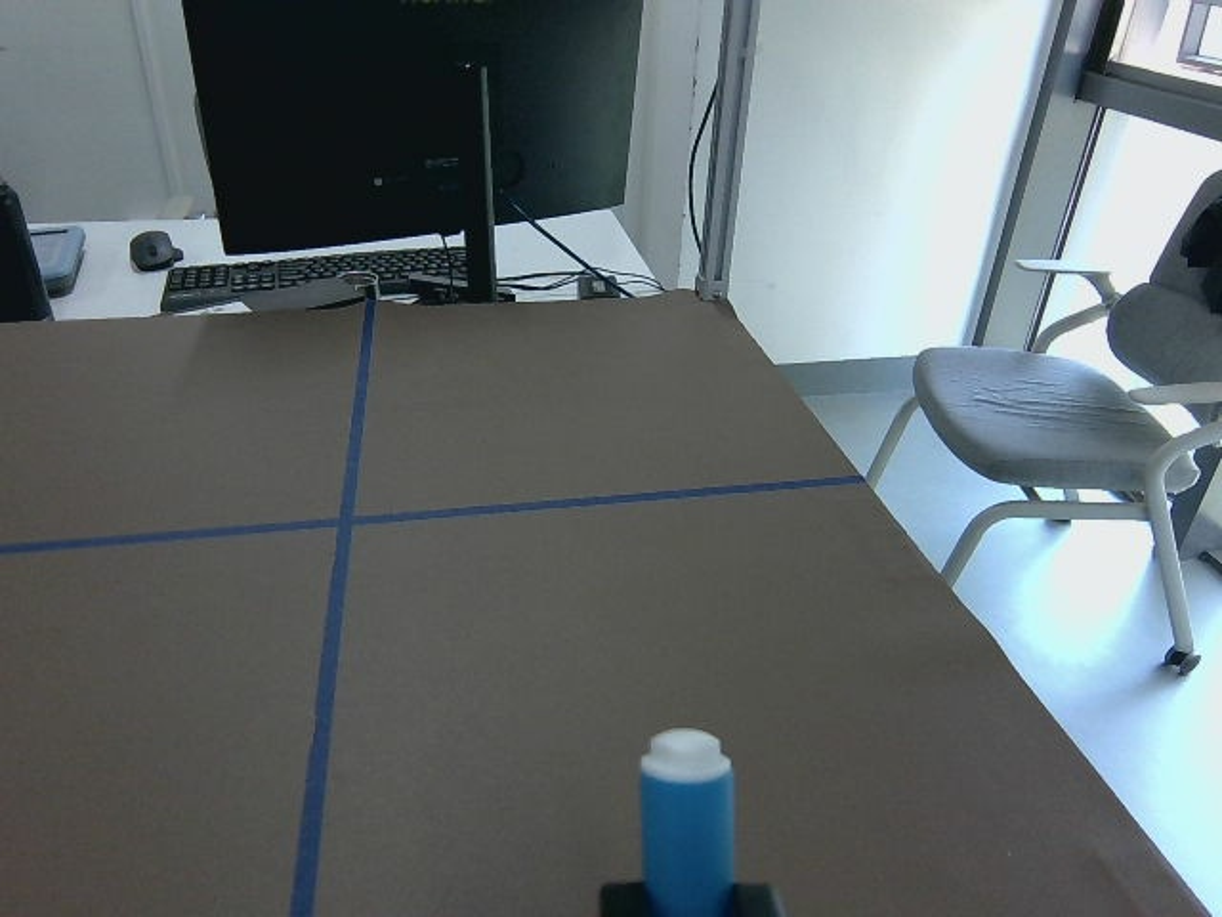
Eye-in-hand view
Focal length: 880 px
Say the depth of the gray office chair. 164.3 centimetres.
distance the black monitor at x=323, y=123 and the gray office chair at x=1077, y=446 140.7 centimetres.
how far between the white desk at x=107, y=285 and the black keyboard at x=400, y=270 42.0 centimetres.
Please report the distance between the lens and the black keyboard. 129.7 centimetres.
